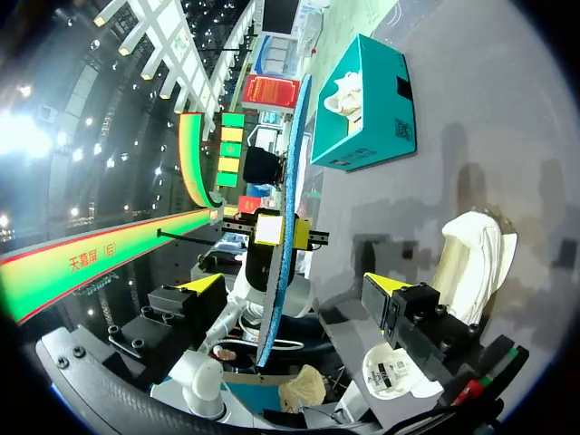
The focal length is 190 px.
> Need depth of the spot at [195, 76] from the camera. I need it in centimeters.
I'd say 594.1 centimeters.
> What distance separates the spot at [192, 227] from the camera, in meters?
It's 7.833 meters away.
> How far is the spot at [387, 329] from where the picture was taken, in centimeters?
I'd say 7.3 centimeters.
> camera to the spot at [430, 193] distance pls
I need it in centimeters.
I'd say 29.1 centimeters.
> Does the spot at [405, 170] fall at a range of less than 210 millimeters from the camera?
No
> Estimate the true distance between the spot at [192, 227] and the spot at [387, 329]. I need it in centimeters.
The distance is about 908.1 centimeters.
